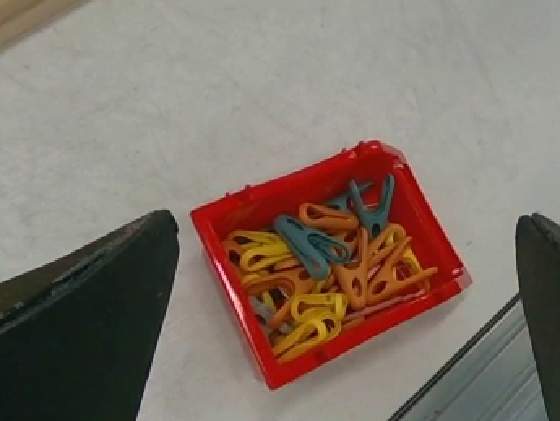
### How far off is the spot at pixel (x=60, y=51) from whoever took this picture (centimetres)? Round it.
Approx. 51cm

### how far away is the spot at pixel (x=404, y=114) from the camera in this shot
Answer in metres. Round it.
Approx. 0.55m

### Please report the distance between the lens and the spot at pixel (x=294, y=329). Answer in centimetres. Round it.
Approx. 43cm

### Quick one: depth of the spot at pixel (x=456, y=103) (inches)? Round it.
Approx. 22in

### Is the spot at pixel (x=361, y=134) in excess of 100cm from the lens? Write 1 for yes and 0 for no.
0

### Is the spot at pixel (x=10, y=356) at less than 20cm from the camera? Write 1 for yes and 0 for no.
1

